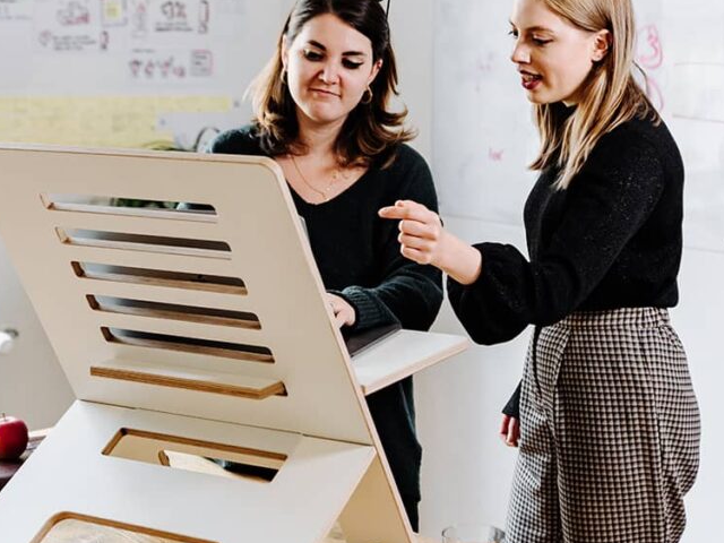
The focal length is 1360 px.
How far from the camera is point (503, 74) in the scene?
3.43 meters

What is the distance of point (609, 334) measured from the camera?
79.3 inches

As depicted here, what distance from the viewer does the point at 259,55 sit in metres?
3.96

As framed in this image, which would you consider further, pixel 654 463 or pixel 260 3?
pixel 260 3

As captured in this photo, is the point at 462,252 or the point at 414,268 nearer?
the point at 462,252

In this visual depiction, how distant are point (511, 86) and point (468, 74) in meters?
0.16

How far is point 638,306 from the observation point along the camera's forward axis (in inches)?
79.5

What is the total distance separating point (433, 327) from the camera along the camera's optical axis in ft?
12.1

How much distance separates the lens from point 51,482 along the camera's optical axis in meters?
1.69

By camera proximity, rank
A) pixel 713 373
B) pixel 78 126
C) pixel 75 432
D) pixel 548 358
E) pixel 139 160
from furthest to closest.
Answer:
1. pixel 78 126
2. pixel 713 373
3. pixel 548 358
4. pixel 75 432
5. pixel 139 160

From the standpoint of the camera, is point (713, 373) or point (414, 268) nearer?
point (414, 268)

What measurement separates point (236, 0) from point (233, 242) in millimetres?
2528

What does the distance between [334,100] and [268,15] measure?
1.86 m

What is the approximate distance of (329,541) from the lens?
1818mm

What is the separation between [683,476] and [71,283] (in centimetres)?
99

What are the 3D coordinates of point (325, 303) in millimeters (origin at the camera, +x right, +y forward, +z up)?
(-40, 1470, -35)

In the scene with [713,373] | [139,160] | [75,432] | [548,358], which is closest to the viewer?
[139,160]

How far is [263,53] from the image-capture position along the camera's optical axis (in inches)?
156

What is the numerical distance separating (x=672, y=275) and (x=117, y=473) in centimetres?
89

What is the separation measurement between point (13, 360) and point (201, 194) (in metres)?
2.26

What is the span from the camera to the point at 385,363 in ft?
5.45

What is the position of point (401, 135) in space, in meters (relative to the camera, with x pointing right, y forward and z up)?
(0.07, 2.31, 0.23)

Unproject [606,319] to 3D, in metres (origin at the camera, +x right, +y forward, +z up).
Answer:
(0.36, 2.02, -0.07)
